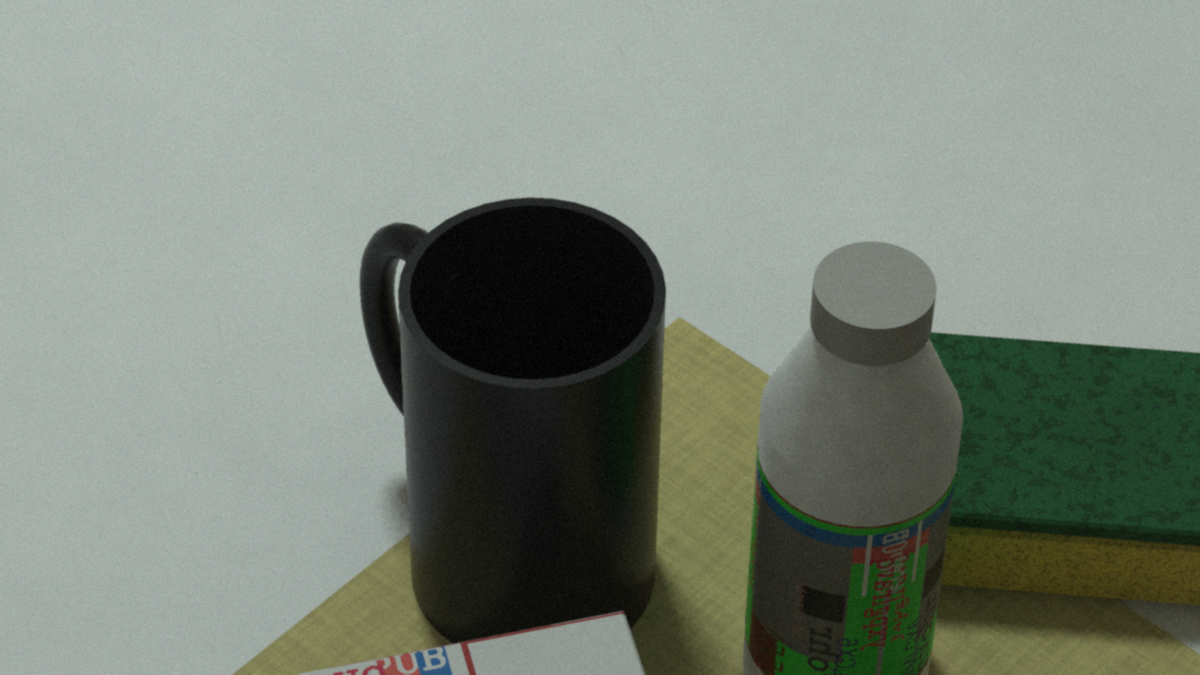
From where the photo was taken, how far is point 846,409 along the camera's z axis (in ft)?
2.632

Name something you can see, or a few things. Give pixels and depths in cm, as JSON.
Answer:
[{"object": "bottle", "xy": [854, 478], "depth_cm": 80.9}]

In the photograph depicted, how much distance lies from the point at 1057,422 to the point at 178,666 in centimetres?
25.5

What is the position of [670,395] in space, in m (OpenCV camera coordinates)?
(0.021, 0.017, 0.972)

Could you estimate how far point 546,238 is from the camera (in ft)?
2.866

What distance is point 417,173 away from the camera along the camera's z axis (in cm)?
103.8

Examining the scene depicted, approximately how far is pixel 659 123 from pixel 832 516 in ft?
0.868

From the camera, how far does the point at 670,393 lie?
973 millimetres

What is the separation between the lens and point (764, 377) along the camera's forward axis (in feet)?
3.208

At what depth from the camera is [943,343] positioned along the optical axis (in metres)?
0.943

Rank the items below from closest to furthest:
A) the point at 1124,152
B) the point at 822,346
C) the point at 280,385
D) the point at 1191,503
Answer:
the point at 822,346 → the point at 1191,503 → the point at 280,385 → the point at 1124,152

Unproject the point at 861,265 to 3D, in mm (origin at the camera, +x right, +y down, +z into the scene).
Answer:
(64, -18, 799)

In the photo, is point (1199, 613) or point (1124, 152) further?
point (1124, 152)

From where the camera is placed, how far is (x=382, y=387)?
0.973 m

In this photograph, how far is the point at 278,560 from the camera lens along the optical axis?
92.7 centimetres

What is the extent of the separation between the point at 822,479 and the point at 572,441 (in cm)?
6.8

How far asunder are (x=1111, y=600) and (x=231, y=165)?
1.033ft

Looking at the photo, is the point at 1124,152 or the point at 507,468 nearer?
the point at 507,468
